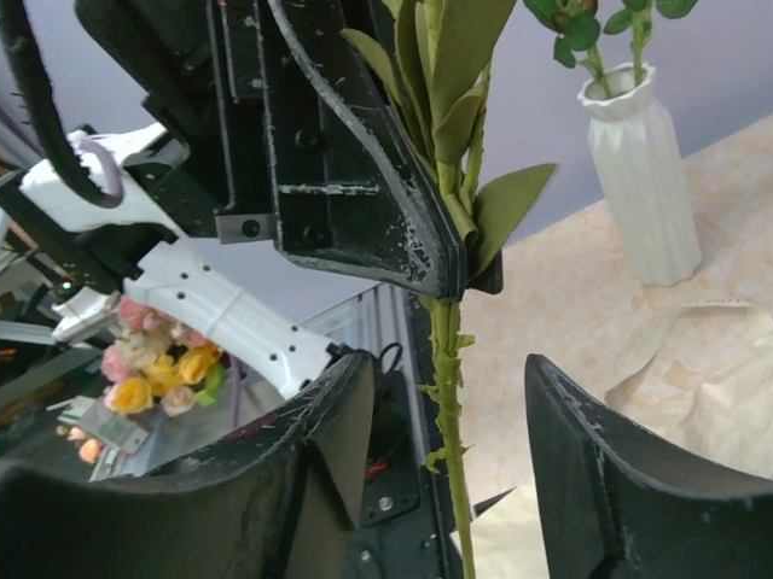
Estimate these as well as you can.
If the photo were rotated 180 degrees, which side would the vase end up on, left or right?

Left.

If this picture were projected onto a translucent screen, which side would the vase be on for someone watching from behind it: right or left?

Left.

